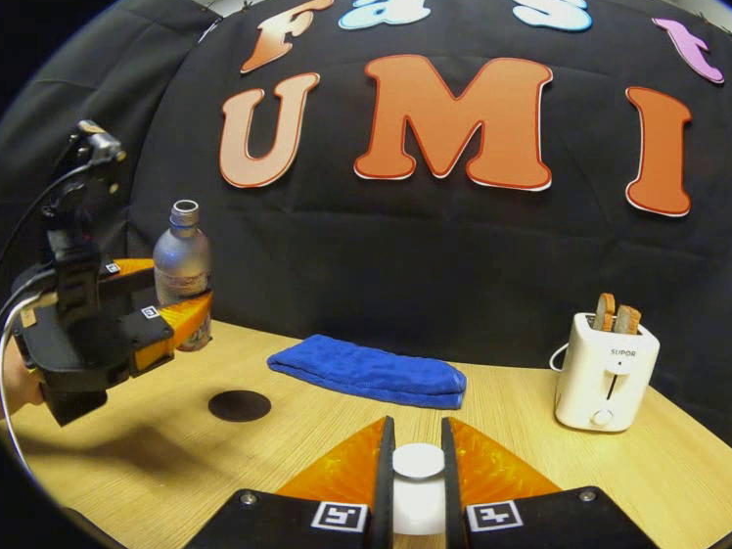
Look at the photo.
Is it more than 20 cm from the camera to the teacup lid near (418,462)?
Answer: No.
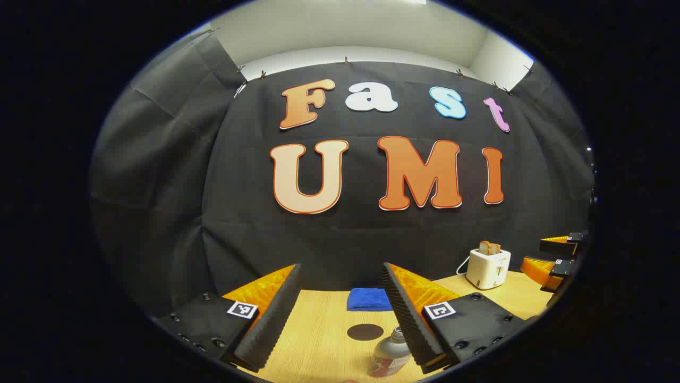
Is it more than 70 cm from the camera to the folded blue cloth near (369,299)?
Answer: No.
